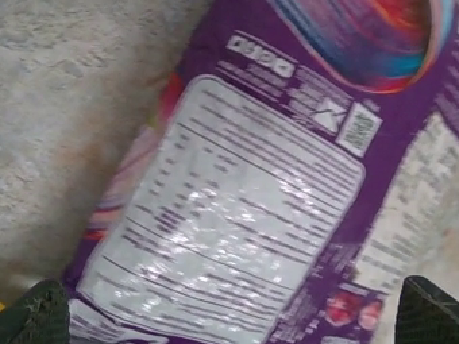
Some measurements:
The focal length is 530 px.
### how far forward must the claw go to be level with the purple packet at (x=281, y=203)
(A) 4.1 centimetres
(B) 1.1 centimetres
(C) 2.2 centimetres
A

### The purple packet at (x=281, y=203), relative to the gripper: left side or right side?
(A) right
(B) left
A

